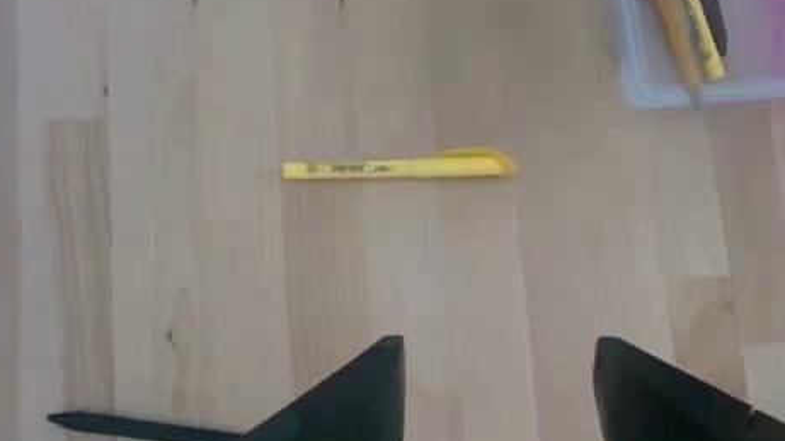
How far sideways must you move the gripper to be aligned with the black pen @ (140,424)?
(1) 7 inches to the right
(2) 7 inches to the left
2
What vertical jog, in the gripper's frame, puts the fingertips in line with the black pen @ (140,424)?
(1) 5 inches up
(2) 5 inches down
2
